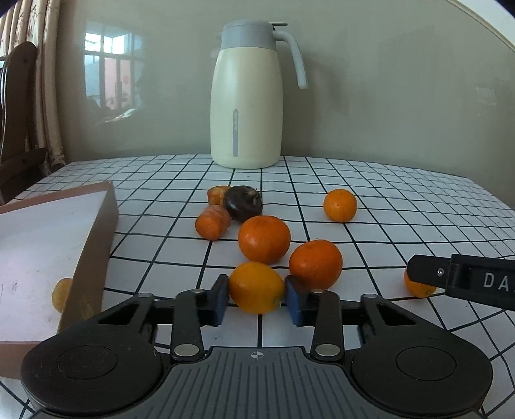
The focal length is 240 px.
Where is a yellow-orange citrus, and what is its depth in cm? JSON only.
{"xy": [255, 287], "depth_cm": 13.0}
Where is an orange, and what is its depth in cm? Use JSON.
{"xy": [315, 264], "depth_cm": 15.7}
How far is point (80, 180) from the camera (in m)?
0.373
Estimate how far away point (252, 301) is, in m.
0.129
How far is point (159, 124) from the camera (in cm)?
49.8
